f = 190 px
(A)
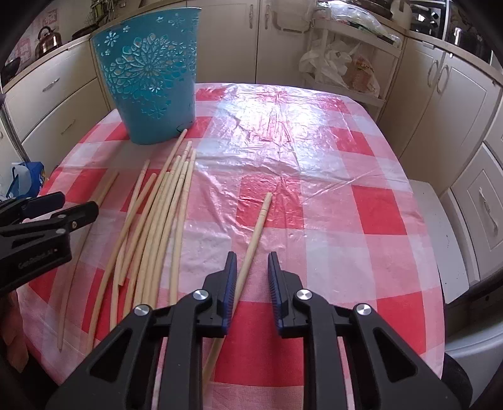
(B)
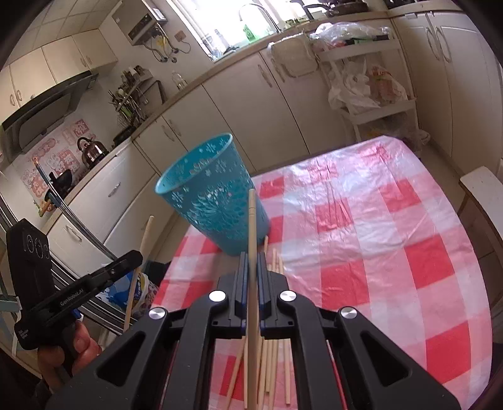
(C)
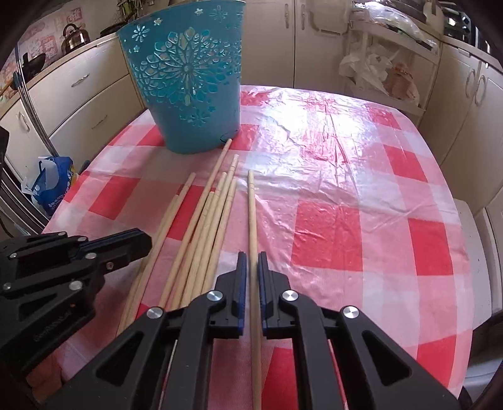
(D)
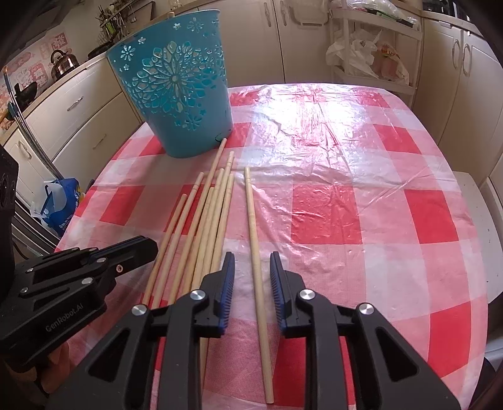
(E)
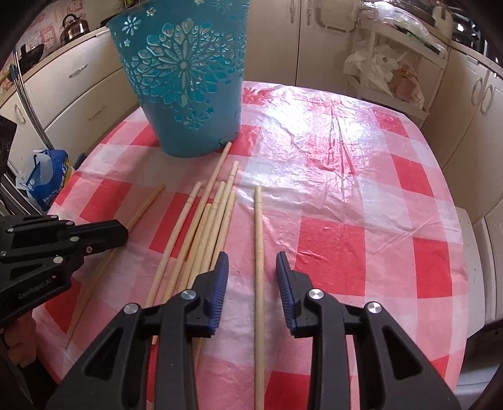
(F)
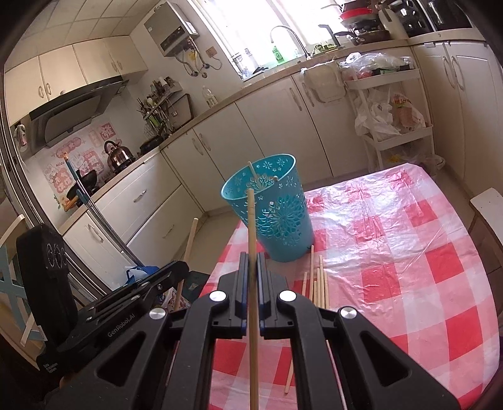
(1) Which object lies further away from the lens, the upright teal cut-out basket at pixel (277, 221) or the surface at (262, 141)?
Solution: Between the upright teal cut-out basket at pixel (277, 221) and the surface at (262, 141), the greater distance from the camera belongs to the surface at (262, 141).
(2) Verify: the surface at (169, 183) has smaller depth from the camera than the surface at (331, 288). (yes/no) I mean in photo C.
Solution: no
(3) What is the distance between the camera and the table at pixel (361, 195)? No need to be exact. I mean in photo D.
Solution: The table at pixel (361, 195) is at a depth of 146 mm.
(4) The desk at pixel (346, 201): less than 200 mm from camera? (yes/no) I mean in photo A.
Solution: yes
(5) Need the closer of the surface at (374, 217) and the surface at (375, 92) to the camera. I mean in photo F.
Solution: Weighing the surface at (374, 217) against the surface at (375, 92) for camera distance, the nearer is the surface at (374, 217).
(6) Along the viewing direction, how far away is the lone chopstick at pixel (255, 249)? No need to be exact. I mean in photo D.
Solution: As far as I can tell, the lone chopstick at pixel (255, 249) is 135 mm from the camera.
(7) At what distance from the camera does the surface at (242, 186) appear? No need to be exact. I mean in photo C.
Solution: The camera sees the surface at (242, 186) at a depth of 169 mm.
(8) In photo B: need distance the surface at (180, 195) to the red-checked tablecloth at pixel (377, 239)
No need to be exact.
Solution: The vector from the surface at (180, 195) to the red-checked tablecloth at pixel (377, 239) has a length of 244 mm.
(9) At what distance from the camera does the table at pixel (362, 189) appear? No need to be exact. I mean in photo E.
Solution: The depth of the table at pixel (362, 189) is 158 mm.
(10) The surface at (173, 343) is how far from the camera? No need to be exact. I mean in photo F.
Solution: The estimated depth of the surface at (173, 343) from the camera is 61 mm.
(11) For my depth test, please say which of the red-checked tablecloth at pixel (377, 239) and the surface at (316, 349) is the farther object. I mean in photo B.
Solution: Of the pair the red-checked tablecloth at pixel (377, 239) and the surface at (316, 349), the one farther out is the red-checked tablecloth at pixel (377, 239).
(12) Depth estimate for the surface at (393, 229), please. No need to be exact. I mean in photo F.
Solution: The surface at (393, 229) is at a depth of 261 mm.
